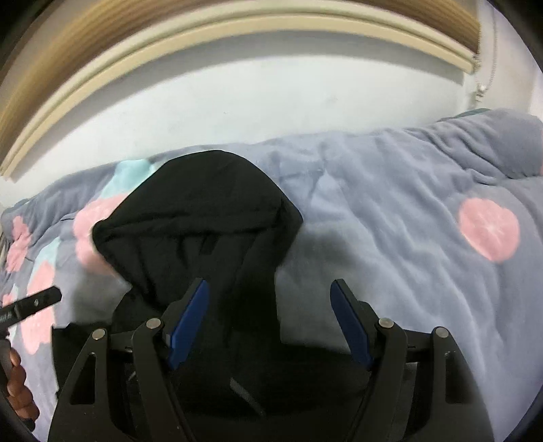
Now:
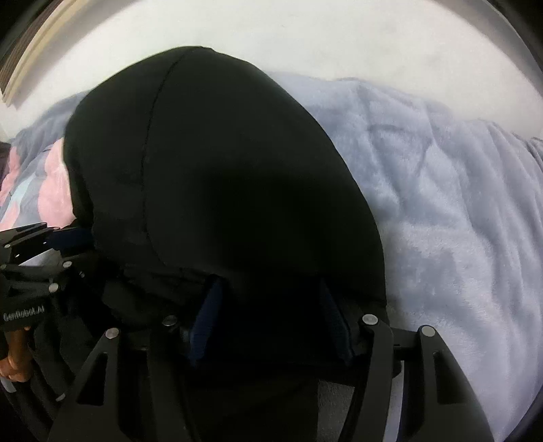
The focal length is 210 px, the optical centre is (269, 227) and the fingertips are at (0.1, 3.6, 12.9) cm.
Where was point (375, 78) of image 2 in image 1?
[292, 130]
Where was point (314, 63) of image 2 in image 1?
[251, 132]
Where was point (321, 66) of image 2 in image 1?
[256, 133]
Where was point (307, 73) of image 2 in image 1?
[248, 140]
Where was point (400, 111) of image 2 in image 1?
[298, 161]
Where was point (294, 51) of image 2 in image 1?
[236, 128]
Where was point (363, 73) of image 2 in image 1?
[284, 129]
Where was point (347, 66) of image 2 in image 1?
[272, 127]
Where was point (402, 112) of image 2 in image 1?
[299, 161]
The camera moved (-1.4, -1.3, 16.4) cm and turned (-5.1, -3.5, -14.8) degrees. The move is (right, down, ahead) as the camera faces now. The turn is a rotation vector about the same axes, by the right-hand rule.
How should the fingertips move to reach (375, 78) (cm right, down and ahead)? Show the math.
In image 1: (292, 130)
Lens distortion: too large to triangulate
Depth by eye ≈ 18.5 cm
Right of the camera ≈ 13.1 cm
Down from the camera ≈ -18.4 cm
Offset = (right, down, depth) - fingertips = (13.1, -18.4, 18.5) - (0.1, 3.6, 12.9) = (13.0, -22.0, 5.6) cm
Between the fingers? no
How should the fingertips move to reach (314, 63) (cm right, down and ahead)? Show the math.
In image 1: (251, 132)
Lens distortion: too large to triangulate
Depth by eye ≈ 19.0 cm
Right of the camera ≈ 5.4 cm
Down from the camera ≈ -19.7 cm
Offset = (right, down, depth) - fingertips = (5.4, -19.7, 19.0) - (0.1, 3.6, 12.9) = (5.3, -23.3, 6.1) cm
Between the fingers? no
